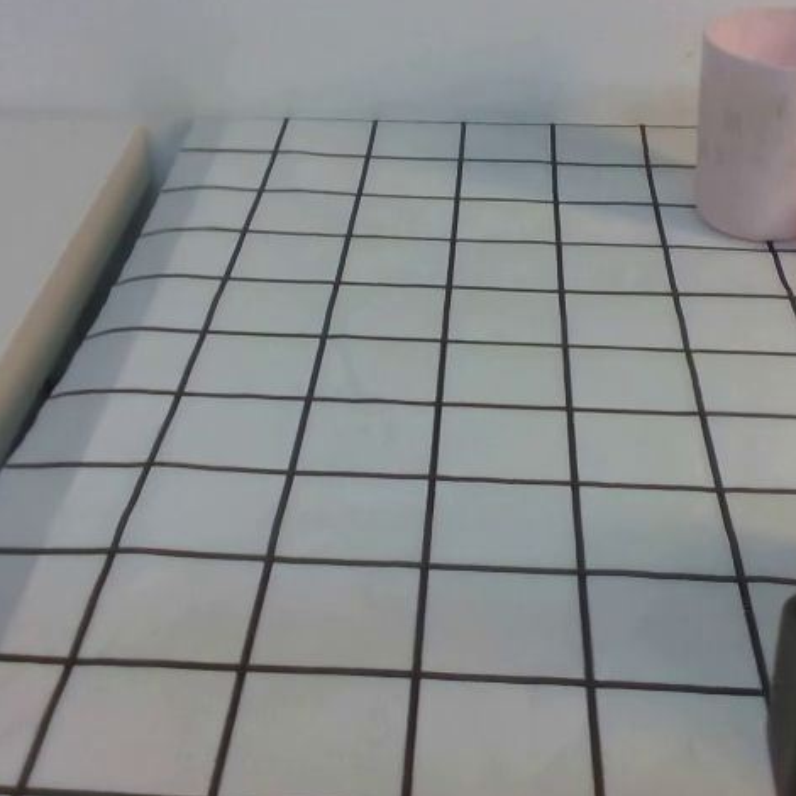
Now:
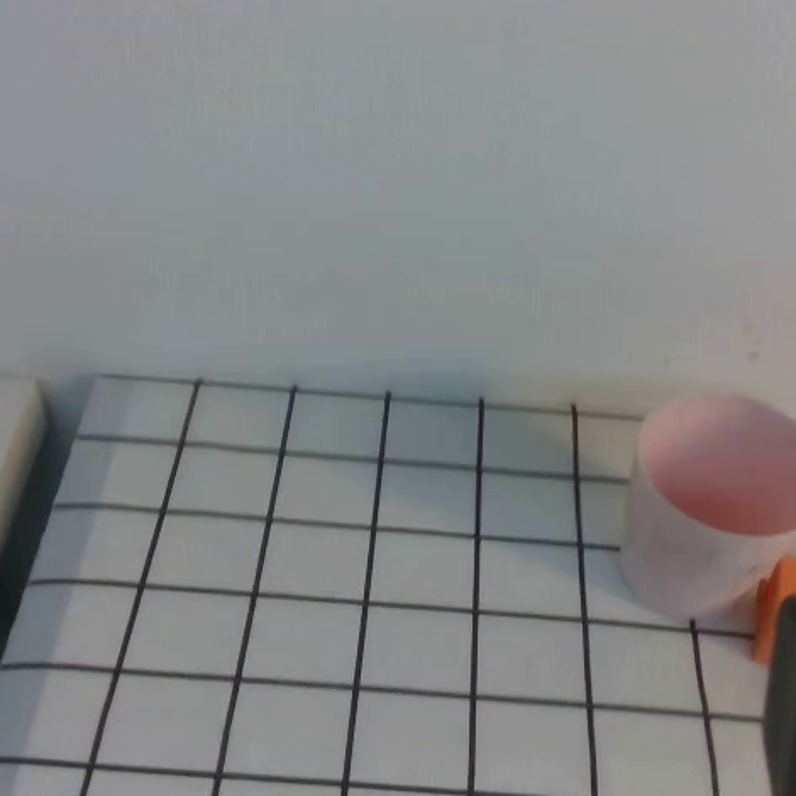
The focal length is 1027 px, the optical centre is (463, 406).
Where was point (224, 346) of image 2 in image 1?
[310, 71]
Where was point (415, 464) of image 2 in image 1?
[493, 161]
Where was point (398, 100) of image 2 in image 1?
out of view
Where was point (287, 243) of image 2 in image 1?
out of view
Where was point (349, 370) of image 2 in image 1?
[426, 94]
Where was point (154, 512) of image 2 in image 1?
[252, 192]
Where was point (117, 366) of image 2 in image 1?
[213, 106]
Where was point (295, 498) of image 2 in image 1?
[381, 183]
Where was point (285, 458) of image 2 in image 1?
[370, 160]
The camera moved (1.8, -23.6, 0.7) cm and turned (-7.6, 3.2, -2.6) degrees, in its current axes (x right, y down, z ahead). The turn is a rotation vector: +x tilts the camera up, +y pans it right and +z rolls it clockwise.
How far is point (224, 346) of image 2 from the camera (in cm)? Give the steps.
In image 1: (310, 71)
Lens distortion: small
Without the rotation = (310, 71) rotated by (7.6, -3.2, 2.6) degrees = (260, -100)
Disparity in y = -100 - 346 = -446 px
Pixels from centre = -100 - 406 = -506 px
Depth = (focal length · move down - pixels from centre · move ahead) / disparity = (1027 · (-23.6) - (-506) · 0.7) / (-446) = (-24237.2 - (-354.2)) / (-446) = -23883 / (-446) = 53.5 cm
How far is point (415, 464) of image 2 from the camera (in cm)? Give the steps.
In image 1: (493, 161)
Lens distortion: small
Without the rotation = (493, 161) rotated by (7.6, -3.2, 2.6) degrees = (450, 12)
Disparity in y = 12 - 464 = -452 px
Pixels from centre = 12 - 406 = -394 px
Depth = (focal length · move down - pixels from centre · move ahead) / disparity = (1027 · (-23.6) - (-394) · 0.7) / (-452) = (-24237.2 - (-275.8)) / (-452) = -23961.4 / (-452) = 53.0 cm
